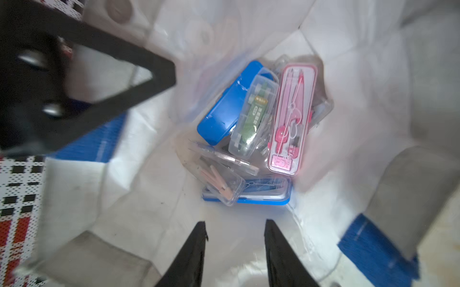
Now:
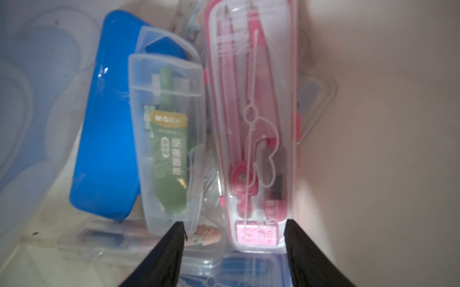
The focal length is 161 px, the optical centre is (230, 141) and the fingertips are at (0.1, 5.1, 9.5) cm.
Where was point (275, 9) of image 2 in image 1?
[309, 73]
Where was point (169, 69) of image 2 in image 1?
[267, 83]
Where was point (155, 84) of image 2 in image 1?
[258, 87]
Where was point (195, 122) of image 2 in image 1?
[269, 104]
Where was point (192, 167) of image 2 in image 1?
[261, 123]
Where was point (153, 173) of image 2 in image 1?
[244, 121]
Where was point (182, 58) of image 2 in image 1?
[272, 80]
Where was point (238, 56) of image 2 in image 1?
[292, 85]
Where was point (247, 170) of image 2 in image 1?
[285, 130]
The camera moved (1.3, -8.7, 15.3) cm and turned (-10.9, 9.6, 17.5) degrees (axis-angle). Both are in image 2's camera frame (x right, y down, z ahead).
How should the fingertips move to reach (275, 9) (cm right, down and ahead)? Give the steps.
Match in image 1: (309, 73)
Lens distortion: small
Without the rotation = (309, 73) rotated by (10.9, -9.6, -17.5) degrees = (256, 20)
Disparity in x = 256 - 275 = -19 px
Pixels from centre = 256 - 230 = 26 px
Depth = (focal length * move right - pixels from centre * move ahead) / disparity = (161 * 1.3 - 26 * 15.3) / (-19) = (209.3 - 397.8) / (-19) = -188.5 / (-19) = 9.9 cm
Right of the camera ≈ 2.8 cm
Down from the camera ≈ -7.6 cm
Offset = (right, down, depth) - fingertips = (2.8, -7.6, 9.9) - (0.1, 5.1, 9.5) = (2.7, -12.7, 0.4) cm
Between the fingers? no
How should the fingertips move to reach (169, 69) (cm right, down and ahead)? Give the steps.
Match in image 1: (267, 83)
Lens distortion: small, but non-square pixels can throw off triangulation
Estimated depth ≈ 9.9 cm
Right of the camera ≈ -3.8 cm
Down from the camera ≈ -4.1 cm
Offset = (right, down, depth) - fingertips = (-3.8, -4.1, 9.9) - (0.1, 5.1, 9.5) = (-3.9, -9.2, 0.4) cm
Between the fingers? no
